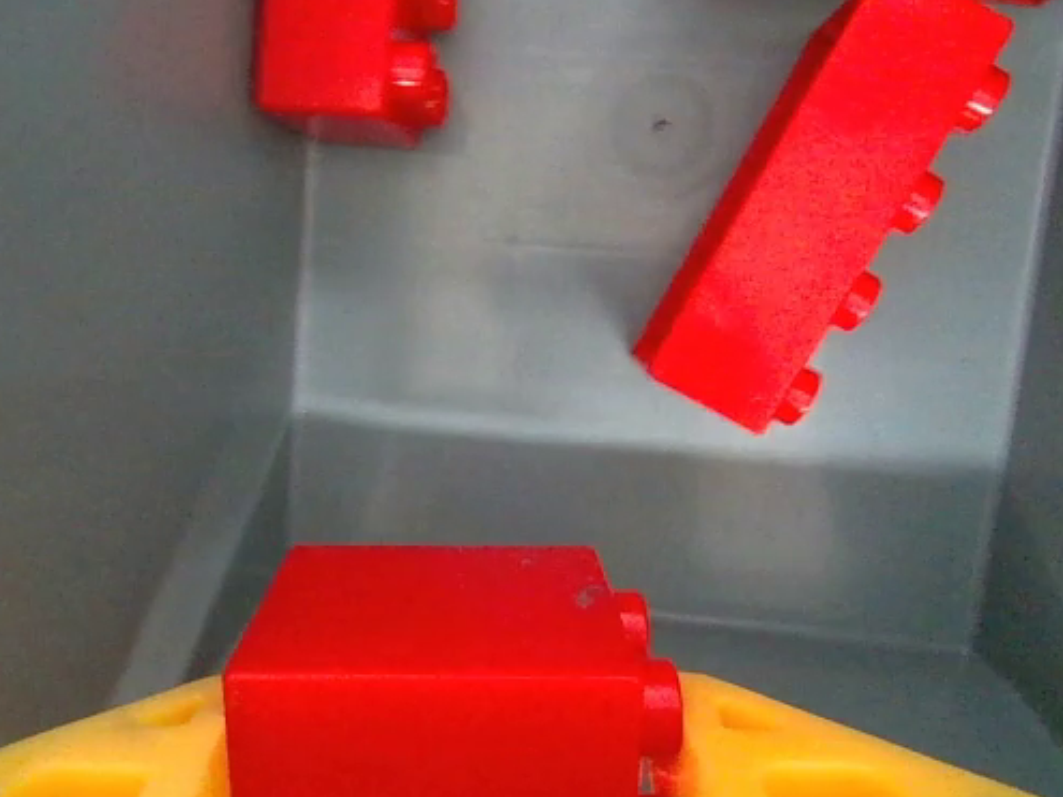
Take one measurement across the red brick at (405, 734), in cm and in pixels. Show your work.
Physical span ≈ 4.3 cm
Opposite edges: (226, 734), (683, 734)
Span in pixels = 683 - 226 = 457 px
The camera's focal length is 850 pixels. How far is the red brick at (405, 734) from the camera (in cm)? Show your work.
Depth = focal length * physical span / span in pixels = 850 * 4.3 / 457 = 8.0 cm
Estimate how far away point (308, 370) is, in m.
0.161
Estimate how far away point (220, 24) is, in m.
0.115
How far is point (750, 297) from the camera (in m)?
0.120
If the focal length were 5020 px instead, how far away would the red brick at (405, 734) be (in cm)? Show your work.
Depth = focal length * physical span / span in pixels = 5020 * 4.3 / 457 = 47.2 cm
